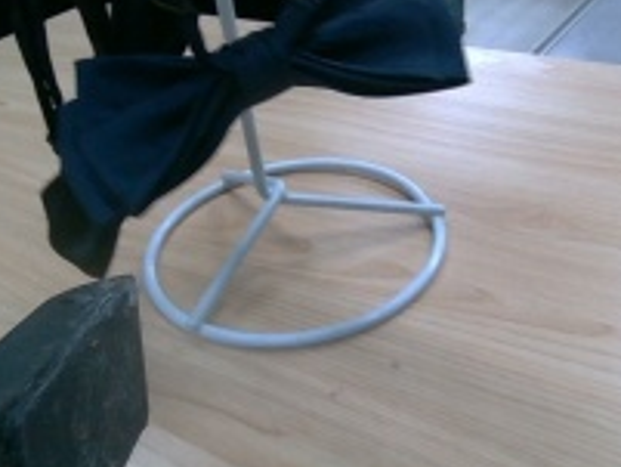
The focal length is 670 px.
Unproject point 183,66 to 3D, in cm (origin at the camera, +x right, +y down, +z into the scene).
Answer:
(-3.3, -4.4, 18.5)

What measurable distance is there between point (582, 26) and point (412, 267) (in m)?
2.19

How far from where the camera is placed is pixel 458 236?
0.30 metres

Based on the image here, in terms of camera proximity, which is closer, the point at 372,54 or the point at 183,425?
the point at 372,54

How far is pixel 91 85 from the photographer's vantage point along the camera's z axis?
0.19m

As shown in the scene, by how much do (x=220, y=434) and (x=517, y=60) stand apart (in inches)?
12.85

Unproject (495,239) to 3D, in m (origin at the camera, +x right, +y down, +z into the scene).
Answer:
(0.082, 0.003, 0.292)

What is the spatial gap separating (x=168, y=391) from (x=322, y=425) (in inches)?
2.39

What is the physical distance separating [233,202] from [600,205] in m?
0.18

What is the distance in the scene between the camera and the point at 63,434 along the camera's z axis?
0.07 meters

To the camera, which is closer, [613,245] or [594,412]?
[594,412]

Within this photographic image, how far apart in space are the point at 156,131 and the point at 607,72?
32.6 cm

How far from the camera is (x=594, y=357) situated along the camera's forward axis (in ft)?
0.76

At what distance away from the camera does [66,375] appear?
7.5 cm

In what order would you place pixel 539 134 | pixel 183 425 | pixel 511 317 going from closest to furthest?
pixel 183 425 < pixel 511 317 < pixel 539 134

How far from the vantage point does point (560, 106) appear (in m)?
0.38

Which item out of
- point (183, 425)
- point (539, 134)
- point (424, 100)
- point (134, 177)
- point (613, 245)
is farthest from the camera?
point (424, 100)

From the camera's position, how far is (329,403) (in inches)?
9.10

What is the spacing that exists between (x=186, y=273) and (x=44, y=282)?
0.07m

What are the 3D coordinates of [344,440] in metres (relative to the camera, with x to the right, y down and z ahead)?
(0.012, 0.069, 0.218)

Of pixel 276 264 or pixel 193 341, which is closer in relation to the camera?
pixel 193 341

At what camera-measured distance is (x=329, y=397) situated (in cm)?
23.4

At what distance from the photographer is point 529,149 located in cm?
34.8
